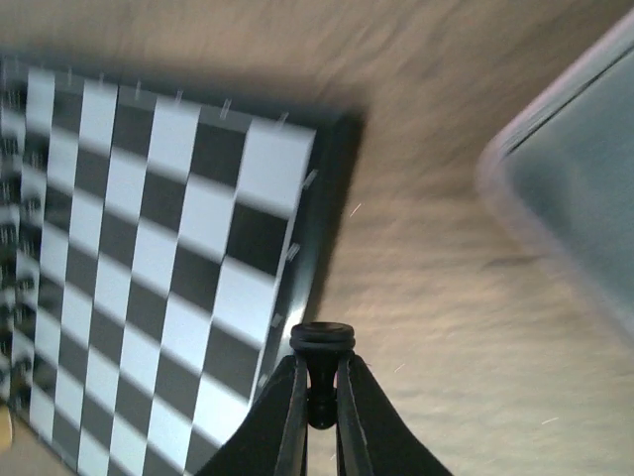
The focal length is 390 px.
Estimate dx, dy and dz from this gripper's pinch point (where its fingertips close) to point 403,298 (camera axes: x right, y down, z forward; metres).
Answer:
(0.035, -0.009, 0.066)

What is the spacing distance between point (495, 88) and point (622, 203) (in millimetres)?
56

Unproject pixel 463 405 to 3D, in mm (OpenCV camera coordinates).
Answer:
(59, 66, 153)

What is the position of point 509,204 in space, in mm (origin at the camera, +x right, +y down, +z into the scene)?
(70, -12, 138)

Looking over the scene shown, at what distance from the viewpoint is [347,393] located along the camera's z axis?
7.5 centimetres

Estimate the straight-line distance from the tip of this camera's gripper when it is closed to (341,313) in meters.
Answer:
0.081

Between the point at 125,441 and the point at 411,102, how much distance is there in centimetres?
25.3

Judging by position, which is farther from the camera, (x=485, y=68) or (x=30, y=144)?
(x=30, y=144)

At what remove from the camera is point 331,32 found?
16.5cm

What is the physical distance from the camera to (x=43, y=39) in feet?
0.891

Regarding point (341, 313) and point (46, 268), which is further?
point (46, 268)

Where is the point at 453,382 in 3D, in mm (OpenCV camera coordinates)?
(55, 58, 154)

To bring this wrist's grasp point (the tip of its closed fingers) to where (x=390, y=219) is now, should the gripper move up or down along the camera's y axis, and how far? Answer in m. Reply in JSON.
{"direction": "up", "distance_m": 0.042}

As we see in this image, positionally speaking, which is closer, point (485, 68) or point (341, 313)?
point (485, 68)

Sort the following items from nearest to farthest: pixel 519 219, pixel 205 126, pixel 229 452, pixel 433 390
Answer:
pixel 229 452 → pixel 519 219 → pixel 433 390 → pixel 205 126

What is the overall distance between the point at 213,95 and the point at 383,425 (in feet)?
0.537

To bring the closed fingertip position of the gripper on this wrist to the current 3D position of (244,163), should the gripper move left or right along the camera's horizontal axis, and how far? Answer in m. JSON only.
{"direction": "left", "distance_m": 0.033}

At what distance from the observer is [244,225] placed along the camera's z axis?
177mm

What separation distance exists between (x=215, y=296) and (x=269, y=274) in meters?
0.035

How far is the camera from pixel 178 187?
195 mm

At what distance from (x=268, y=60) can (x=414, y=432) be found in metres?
0.179

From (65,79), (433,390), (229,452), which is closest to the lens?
(229,452)

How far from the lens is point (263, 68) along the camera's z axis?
18.4 cm

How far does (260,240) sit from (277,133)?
0.047 m

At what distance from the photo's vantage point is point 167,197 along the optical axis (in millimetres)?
200

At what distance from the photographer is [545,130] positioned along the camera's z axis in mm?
129

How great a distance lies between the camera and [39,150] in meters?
0.256
